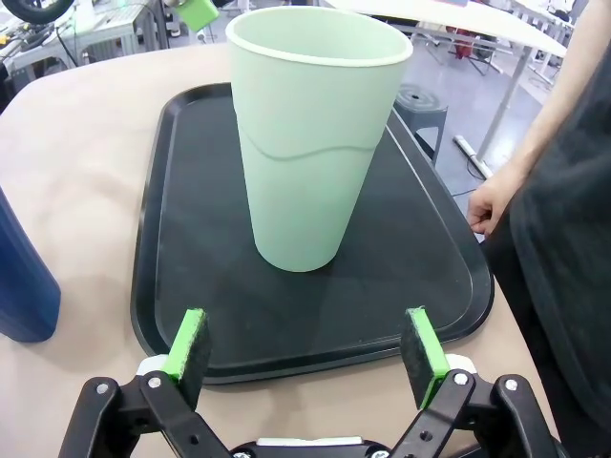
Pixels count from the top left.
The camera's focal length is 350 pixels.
Q1. Is the point at (x=352, y=52) nearer to the point the photo was taken from than the point at (x=537, y=221)? Yes or no?
A1. Yes.

Q2. What depth does the camera see the tall pale green tumbler @ (x=310, y=143) at (centimetres)?
A2. Approximately 15.2cm.

Q3. Report the depth value at the dark blue mug @ (x=19, y=277). Measure in centimetres.
A3. Approximately 15.8cm.

Q4. how far apart the point at (x=167, y=251) and the point at (x=537, y=221)
Measure in centimetres.
A4. Approximately 32.3cm.

Q5. How far off is the point at (x=452, y=24) from whoever took this picture (centimetres)?
A5. Approximately 85.3cm.

